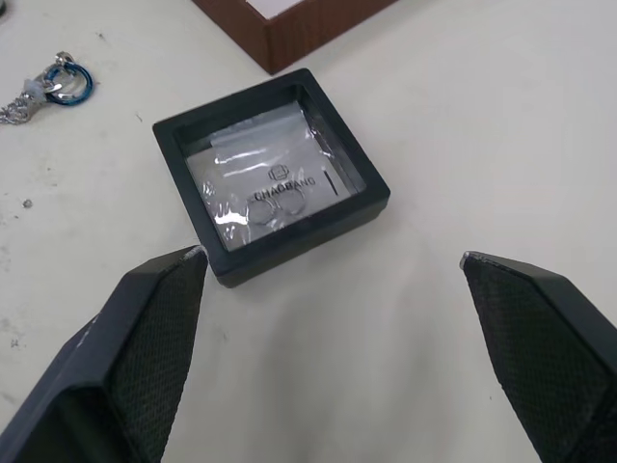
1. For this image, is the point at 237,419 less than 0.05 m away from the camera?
No.
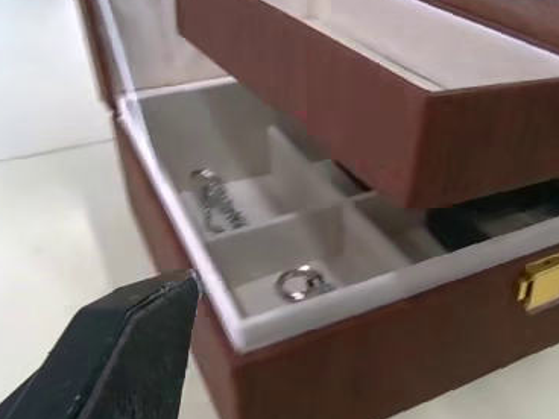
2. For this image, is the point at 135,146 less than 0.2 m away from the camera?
No.
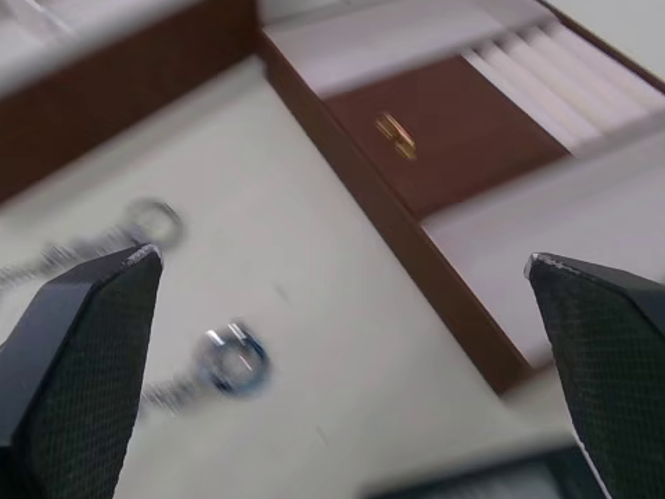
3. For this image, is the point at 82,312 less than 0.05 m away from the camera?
No.
